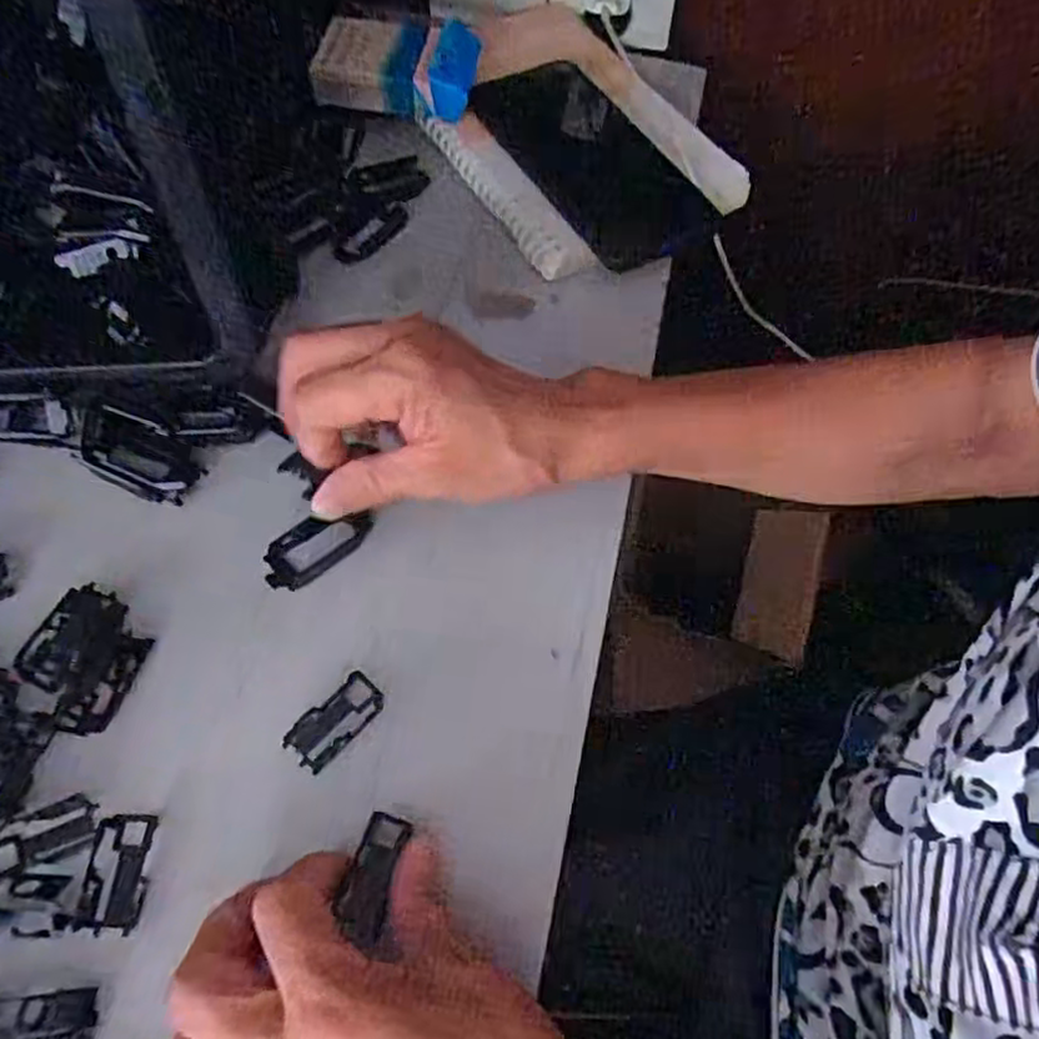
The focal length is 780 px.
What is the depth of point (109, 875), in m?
0.287
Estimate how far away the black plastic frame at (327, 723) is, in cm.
31.8
